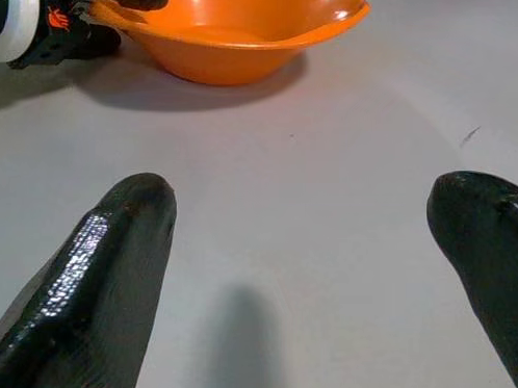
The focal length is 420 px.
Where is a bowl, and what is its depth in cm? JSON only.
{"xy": [241, 11], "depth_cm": 35.2}
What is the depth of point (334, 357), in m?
0.146
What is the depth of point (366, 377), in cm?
14.2
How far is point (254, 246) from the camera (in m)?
0.182
